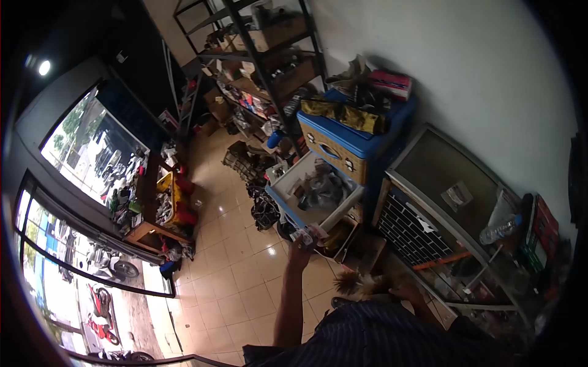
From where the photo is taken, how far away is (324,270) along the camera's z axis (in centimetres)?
145.5

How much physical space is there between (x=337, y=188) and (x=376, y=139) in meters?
0.43

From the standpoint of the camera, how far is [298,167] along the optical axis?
3.497ft

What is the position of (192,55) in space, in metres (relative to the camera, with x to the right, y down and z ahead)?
(-1.762, -2.084, 2.264)

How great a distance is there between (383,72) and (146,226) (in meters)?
2.39

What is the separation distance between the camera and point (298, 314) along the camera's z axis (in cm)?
44.4

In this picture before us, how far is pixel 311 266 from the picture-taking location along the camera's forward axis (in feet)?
4.81

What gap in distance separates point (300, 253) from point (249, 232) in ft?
5.02

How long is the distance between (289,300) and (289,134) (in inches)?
41.85

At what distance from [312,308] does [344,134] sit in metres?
1.46

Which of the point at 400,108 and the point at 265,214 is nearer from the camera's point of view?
the point at 400,108

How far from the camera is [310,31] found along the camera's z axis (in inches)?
32.61

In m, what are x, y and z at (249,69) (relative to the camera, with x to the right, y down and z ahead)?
(-0.368, -0.836, 1.209)

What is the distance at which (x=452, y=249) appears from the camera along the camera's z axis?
1.930ft

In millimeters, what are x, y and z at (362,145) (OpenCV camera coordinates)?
(235, -127, 647)

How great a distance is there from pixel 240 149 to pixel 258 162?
0.901 ft

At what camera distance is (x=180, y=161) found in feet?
9.96

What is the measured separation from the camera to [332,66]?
1.04 m

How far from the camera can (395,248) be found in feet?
4.05
